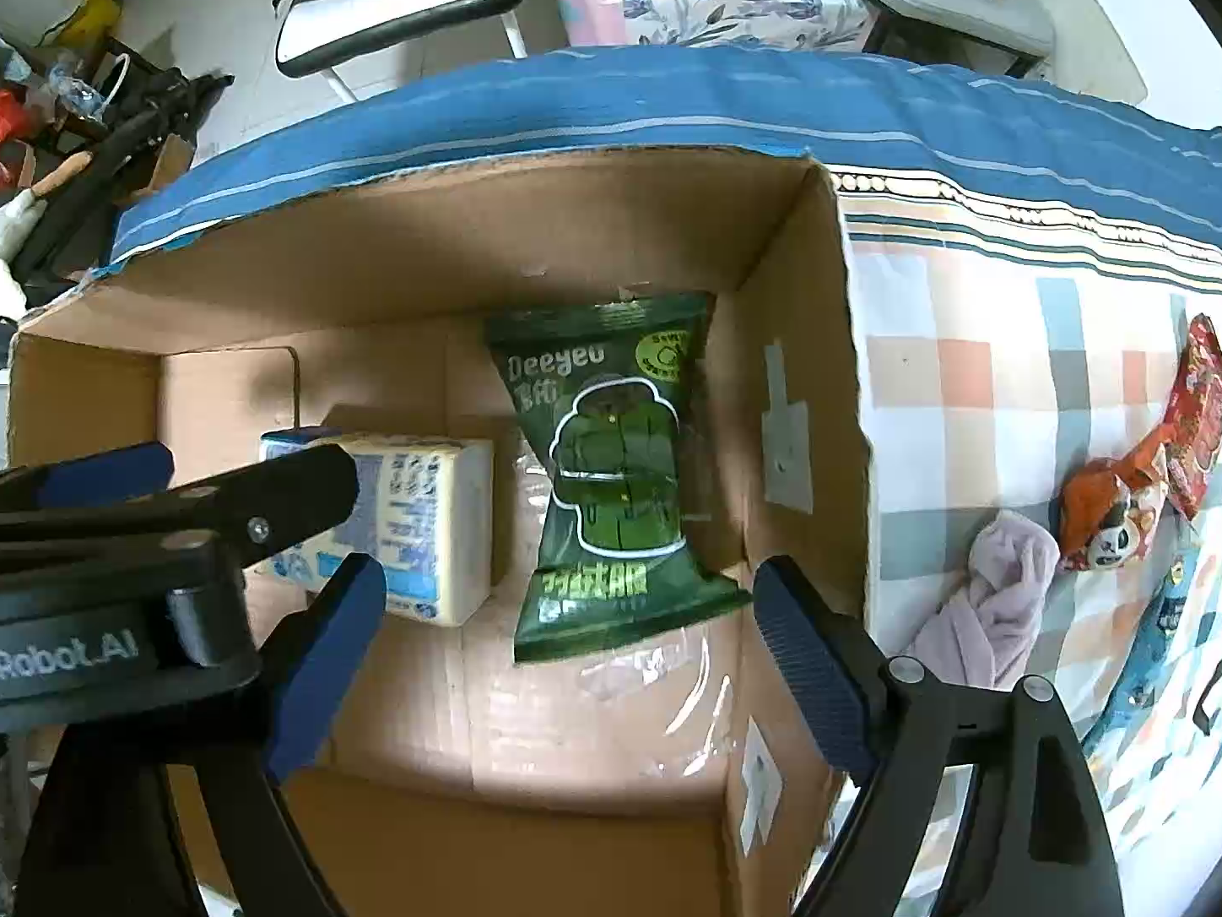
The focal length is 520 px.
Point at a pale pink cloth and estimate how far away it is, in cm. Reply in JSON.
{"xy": [993, 589], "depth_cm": 14.8}
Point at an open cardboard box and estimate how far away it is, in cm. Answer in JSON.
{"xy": [420, 251], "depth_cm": 14.3}
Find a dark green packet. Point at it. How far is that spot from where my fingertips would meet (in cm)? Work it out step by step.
Where the fingertips would meet: pixel (569, 560), depth ≈ 12.9 cm
Dark green packet: pixel (614, 470), depth ≈ 15.6 cm
Ahead = object depth - fingertip depth = 15.6 - 12.9 = 2.7 cm
Right of the fingertips ≈ 1.4 cm
Down from the fingertips ≈ -2.0 cm
Straight-line distance = √(ahead² + right² + down²) = √(2.7² + 1.4² + (-2.0)²) = 3.6 cm
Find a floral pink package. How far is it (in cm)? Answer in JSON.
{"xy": [724, 6], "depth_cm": 59.4}
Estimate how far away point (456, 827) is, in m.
0.184
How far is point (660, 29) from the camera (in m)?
0.660
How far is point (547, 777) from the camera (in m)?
0.197
